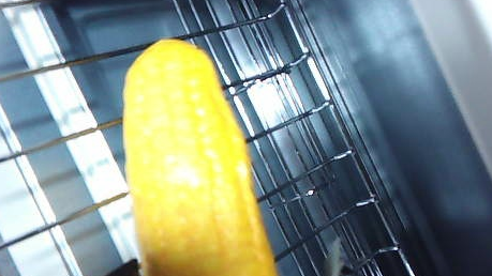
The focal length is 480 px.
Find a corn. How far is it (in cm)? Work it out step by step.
Position in the image: (203, 245)
Opposite edges: (138, 250), (266, 235)
Size in pixels = √((266 - 138)² + (250 - 235)²) = 129 px
True size ≈ 3.5 cm
Depth = focal length · true size / size in pixels = 480 · 3.5 / 129 = 13.0 cm
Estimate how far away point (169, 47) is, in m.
0.142
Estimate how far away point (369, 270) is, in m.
0.290
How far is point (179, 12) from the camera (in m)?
0.253
